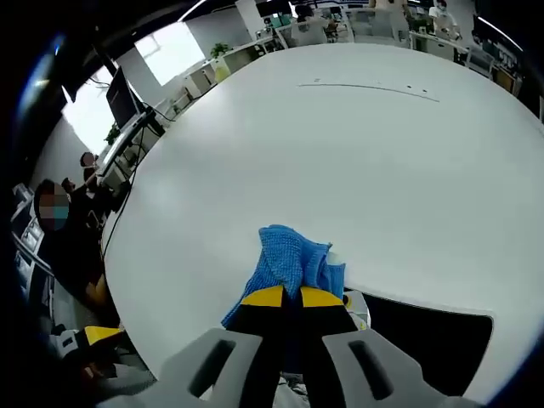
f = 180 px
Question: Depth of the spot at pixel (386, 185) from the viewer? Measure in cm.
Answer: The depth is 15.7 cm.

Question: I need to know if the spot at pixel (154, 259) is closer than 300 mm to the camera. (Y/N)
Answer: Y

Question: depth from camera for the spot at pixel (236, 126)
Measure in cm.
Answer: Roughly 30.9 cm from the viewpoint.

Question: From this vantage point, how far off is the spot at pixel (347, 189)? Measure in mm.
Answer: Close to 169 mm.

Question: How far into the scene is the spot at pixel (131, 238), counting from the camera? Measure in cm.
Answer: Looks like 25.5 cm.

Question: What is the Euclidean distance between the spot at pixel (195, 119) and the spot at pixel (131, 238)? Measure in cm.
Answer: 37.2 cm or so.

